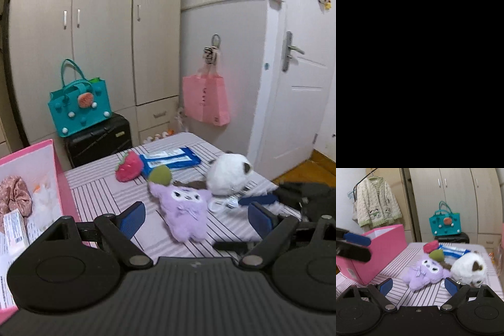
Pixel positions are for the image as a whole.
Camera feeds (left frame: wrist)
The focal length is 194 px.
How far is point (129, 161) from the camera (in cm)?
36.2
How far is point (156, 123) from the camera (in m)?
1.335
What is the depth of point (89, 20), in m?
0.691
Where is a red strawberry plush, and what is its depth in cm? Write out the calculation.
Location: (127, 169)
Edge pixels: (120, 182), (139, 155)
Apparent span = sqrt((139 - 120)**2 + (182 - 155)**2) = 33 px
Actual span ~ 6.5 cm
Depth = focal length * actual span / apparent span = 194 * 6.5 / 33 = 38.2 cm
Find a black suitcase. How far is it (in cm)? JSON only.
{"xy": [100, 139], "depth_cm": 85.1}
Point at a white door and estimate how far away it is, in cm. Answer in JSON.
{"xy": [295, 103], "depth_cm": 105.3}
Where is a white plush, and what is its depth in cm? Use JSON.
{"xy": [227, 176], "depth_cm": 31.5}
